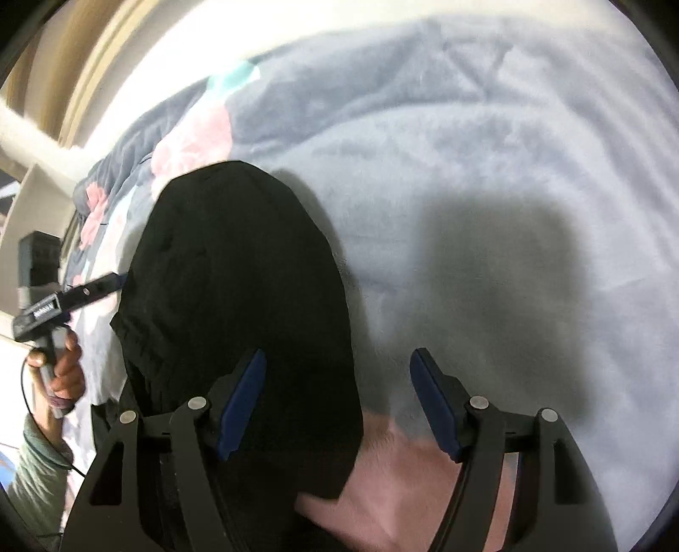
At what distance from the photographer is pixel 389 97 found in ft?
0.504

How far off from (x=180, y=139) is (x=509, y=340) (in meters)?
0.400

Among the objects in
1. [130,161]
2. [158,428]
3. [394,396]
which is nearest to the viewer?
[158,428]

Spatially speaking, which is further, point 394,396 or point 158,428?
point 394,396

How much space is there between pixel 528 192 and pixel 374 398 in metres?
0.127

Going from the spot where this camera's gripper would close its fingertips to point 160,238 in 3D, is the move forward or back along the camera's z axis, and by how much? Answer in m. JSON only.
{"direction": "forward", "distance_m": 0.044}

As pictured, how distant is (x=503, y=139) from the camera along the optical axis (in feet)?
0.367

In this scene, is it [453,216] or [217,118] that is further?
[217,118]

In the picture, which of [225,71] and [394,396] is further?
[225,71]

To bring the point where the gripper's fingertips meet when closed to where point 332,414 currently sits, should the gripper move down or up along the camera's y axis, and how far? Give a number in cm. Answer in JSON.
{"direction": "down", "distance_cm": 2.7}

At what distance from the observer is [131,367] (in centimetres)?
15.6

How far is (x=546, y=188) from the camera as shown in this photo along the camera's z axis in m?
0.097

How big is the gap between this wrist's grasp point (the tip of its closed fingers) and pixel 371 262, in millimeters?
49

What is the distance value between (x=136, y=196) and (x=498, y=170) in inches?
17.68

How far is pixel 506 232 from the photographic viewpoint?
103mm

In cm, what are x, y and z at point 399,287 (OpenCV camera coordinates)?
(2.9, 0.2, 12.3)

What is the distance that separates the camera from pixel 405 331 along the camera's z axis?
0.116m

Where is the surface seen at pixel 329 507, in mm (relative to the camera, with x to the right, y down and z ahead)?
(-5, 122, 104)

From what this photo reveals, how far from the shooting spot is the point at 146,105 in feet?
1.099

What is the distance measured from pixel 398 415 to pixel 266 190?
148 mm

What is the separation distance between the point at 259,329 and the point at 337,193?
0.090 m

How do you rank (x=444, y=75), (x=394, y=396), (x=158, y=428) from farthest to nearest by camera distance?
1. (x=444, y=75)
2. (x=394, y=396)
3. (x=158, y=428)

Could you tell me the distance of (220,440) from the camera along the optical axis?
61 mm

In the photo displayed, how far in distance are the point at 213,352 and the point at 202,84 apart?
403mm

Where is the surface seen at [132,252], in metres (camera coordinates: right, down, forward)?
(-0.262, -0.039, 0.256)

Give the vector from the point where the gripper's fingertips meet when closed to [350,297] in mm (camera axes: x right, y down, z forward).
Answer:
(5, -29, 4)

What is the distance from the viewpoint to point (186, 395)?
0.132 metres
